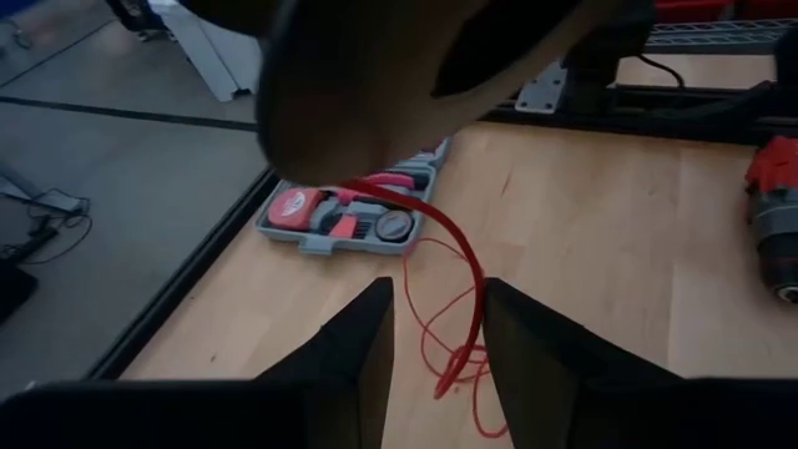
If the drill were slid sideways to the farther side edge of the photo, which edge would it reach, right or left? left
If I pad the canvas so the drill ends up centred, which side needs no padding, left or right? left
